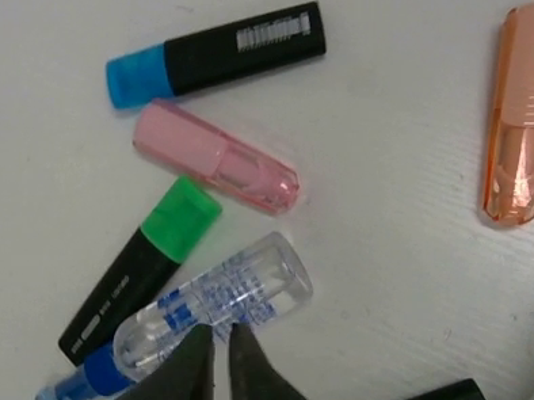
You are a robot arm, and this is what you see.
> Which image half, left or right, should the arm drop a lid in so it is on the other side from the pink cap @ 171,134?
Right.
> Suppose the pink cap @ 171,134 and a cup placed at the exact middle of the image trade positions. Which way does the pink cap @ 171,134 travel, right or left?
Right.
